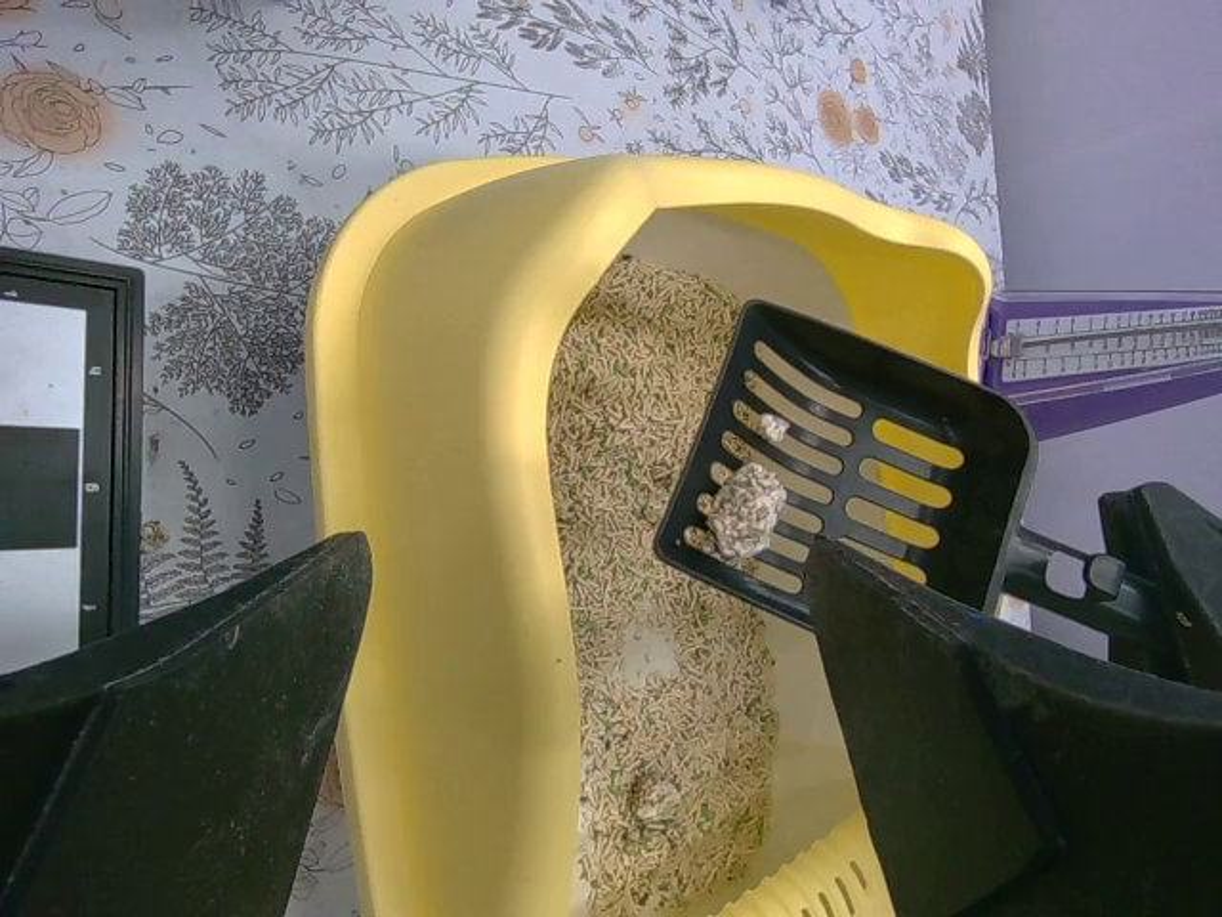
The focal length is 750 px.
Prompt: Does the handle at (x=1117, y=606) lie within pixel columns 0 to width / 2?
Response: no

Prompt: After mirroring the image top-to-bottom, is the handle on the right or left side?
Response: right

